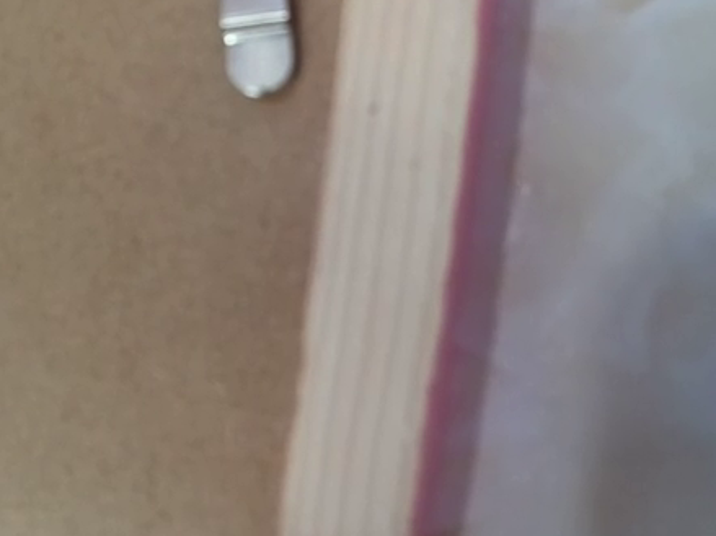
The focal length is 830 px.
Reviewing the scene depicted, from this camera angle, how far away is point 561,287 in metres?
0.101

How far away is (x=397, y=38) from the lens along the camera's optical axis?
104mm

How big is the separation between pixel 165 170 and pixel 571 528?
7.0 cm

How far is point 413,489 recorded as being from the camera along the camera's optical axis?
10.4cm

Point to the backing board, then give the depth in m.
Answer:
(35, 303), 0.110 m

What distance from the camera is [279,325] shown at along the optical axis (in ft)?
0.349

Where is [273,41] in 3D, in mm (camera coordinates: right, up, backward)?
(-11, 30, -106)

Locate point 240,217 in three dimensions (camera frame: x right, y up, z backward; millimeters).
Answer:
(-15, 7, -107)

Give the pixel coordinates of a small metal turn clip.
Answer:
(256, 4)

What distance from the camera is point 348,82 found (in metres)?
0.105

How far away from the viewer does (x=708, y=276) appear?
97 mm

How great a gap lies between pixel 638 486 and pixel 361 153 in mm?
54

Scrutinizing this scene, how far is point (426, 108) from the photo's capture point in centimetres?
10.4

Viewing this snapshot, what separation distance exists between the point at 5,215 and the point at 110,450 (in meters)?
0.036

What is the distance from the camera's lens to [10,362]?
11.1 cm

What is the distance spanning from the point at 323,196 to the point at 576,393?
4.0 centimetres
